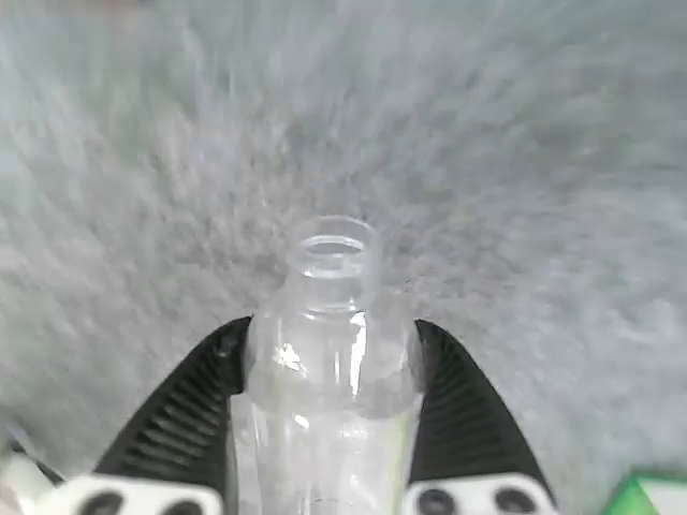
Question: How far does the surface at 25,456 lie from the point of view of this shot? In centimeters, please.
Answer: 23.4 centimeters

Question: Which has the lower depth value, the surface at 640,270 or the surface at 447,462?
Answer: The surface at 447,462

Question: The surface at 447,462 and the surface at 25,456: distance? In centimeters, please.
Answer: 23.7 centimeters

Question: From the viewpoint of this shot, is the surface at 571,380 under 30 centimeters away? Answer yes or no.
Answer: Yes

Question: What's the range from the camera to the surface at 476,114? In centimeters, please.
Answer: 16.4 centimeters

